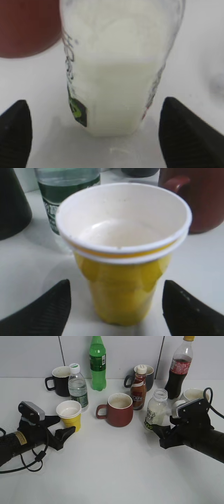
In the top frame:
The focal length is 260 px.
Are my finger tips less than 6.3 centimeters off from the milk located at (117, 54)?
yes

